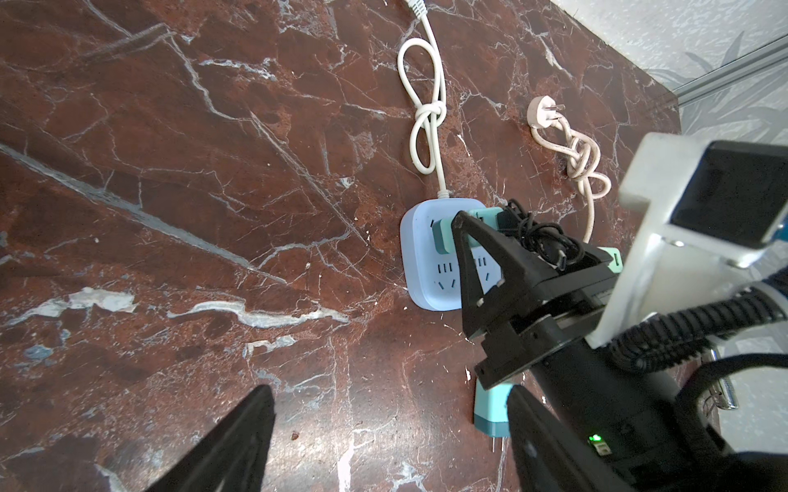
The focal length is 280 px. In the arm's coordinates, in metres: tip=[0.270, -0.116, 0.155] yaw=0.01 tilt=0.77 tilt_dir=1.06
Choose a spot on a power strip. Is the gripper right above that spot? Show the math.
Power strip: at (431, 269)
Spot straight below the gripper: (310, 344)
Gap right in the image ~ 0.096 m
Gap up in the image ~ 0.058 m
Image right, in the arm's axes = (cos(yaw), sin(yaw)) = (cos(0.01), sin(0.01)) = (1.000, 0.010)
Image up, in the arm's axes = (-sin(yaw), cos(yaw)) = (-0.010, 1.000)
Move = gap right * image right + gap up * image up = 0.096 * (1.000, 0.010) + 0.058 * (-0.010, 1.000) = (0.095, 0.059) m
Goal = tip + move = (0.270, -0.116) + (0.095, 0.059) = (0.365, -0.057) m
Distance to move = sqrt(0.095**2 + 0.059**2) = 0.112 m
Lined up (within 0.02 m)? 0.112 >= 0.02, so no
